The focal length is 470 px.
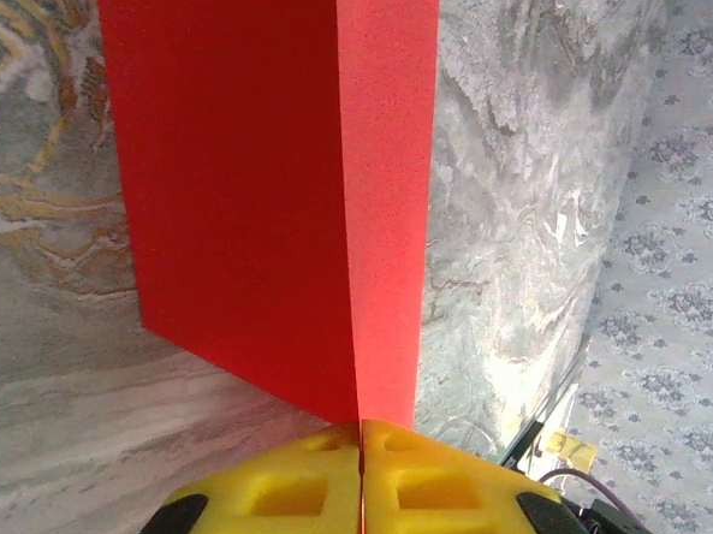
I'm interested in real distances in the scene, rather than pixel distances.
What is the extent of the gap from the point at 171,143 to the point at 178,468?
8.0cm

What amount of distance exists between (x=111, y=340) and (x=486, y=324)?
0.217 m

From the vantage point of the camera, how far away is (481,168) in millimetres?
204

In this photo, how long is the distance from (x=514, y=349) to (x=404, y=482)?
28.8cm

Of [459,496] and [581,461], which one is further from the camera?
[581,461]

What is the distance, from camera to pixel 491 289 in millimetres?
258

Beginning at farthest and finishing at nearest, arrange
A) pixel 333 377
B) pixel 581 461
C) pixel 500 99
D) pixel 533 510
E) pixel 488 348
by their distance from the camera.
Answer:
1. pixel 581 461
2. pixel 488 348
3. pixel 500 99
4. pixel 333 377
5. pixel 533 510

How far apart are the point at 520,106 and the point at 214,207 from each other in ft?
0.608

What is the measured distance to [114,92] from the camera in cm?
7.6

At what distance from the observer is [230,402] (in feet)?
0.398

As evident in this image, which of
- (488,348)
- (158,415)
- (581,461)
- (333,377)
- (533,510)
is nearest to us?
(533,510)

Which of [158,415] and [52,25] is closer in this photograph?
[52,25]

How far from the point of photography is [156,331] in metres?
0.093

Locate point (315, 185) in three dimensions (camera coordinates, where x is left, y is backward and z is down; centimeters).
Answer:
(0.6, -6.7, -1.1)

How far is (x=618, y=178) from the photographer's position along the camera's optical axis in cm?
47.0

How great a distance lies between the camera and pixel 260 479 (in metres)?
0.069

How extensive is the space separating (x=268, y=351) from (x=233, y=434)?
0.181ft

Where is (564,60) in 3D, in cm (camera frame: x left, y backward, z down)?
(-11.1, -25.1, -11.0)

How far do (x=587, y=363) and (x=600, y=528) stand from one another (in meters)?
0.349

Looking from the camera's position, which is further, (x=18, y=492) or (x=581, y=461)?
(x=581, y=461)

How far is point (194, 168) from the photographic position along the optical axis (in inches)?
2.93

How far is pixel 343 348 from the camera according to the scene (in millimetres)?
76

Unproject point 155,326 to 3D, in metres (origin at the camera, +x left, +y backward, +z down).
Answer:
(0.040, -0.093, 0.012)
